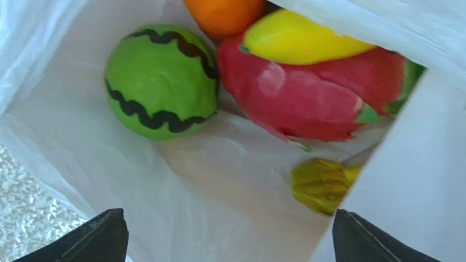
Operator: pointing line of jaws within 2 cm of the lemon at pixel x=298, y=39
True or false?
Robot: false
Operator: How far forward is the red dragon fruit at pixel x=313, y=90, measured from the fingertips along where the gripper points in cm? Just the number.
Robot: 12.7
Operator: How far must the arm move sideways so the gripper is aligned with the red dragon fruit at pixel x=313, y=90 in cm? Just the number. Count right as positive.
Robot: 5.1
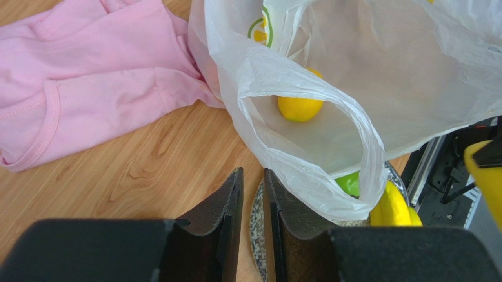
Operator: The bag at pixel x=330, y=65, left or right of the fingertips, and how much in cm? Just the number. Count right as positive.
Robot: 12.6
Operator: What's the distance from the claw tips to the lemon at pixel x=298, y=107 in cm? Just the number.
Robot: 22.6
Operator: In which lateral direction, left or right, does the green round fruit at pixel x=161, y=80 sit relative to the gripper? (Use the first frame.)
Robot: left
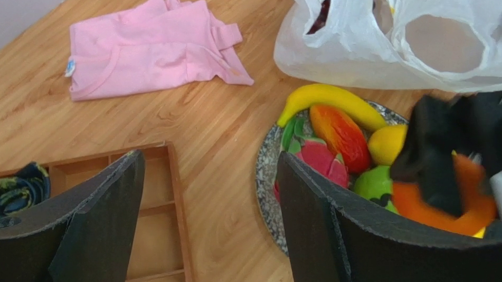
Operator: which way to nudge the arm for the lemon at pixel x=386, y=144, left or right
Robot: right
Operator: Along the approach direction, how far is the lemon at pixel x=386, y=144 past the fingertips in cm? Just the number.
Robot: 17.9
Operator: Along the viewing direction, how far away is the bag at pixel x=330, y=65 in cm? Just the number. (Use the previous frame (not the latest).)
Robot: 43.0
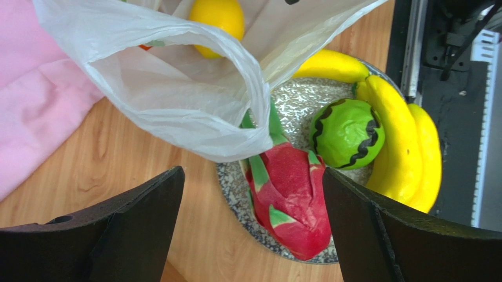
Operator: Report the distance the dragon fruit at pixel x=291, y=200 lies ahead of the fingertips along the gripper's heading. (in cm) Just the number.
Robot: 3.2
